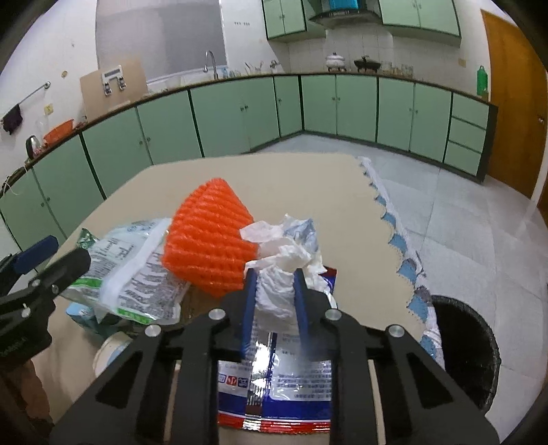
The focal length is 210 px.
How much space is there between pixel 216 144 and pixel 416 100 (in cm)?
180.4

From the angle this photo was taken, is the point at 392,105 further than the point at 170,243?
Yes

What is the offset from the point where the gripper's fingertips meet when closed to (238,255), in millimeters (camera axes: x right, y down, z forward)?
(-28, -14, 19)

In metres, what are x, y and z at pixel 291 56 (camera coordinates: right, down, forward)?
(0.226, -2.365, 2.253)

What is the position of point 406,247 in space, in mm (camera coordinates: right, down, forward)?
(128, 23, 175)

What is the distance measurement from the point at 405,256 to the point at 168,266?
19.9 cm

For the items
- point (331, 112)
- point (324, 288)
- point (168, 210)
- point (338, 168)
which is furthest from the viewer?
point (331, 112)

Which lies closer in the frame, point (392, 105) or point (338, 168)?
point (338, 168)

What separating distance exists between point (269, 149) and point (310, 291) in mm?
2035

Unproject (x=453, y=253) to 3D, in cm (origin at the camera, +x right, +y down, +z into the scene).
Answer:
(85.2, 14.0, 72.3)

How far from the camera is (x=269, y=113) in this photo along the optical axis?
1888 millimetres

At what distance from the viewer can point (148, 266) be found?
0.140 m

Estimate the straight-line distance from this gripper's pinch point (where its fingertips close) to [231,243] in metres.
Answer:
0.045

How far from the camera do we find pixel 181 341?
6.5cm

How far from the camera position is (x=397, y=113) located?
4.849 ft

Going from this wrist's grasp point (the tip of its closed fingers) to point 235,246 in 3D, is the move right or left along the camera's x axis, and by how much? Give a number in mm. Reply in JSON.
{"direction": "left", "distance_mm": 30}

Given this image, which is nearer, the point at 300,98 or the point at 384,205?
the point at 384,205

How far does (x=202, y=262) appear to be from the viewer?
0.135m

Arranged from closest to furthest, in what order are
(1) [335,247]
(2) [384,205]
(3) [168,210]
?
1. (1) [335,247]
2. (2) [384,205]
3. (3) [168,210]

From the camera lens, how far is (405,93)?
1.315m

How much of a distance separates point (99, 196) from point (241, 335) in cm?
157.0

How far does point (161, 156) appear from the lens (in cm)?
132.7

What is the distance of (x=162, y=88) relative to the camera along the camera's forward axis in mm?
1163

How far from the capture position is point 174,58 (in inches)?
53.49

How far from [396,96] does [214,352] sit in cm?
209.7

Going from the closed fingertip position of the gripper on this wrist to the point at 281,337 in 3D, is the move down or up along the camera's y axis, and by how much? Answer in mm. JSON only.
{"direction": "down", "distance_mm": 38}

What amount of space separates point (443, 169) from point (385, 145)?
25.02 inches
